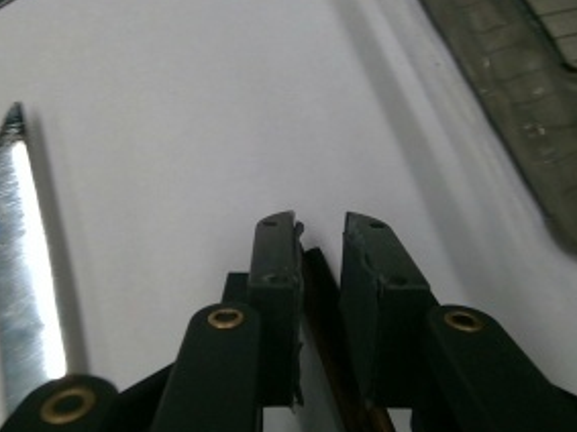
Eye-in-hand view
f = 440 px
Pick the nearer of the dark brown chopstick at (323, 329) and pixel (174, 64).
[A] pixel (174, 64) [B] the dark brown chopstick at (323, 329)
[B] the dark brown chopstick at (323, 329)

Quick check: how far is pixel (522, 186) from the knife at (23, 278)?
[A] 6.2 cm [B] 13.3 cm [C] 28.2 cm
[B] 13.3 cm

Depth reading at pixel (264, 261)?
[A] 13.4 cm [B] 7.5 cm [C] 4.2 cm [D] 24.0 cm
[B] 7.5 cm

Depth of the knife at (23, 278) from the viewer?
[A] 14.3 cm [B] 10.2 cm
[B] 10.2 cm

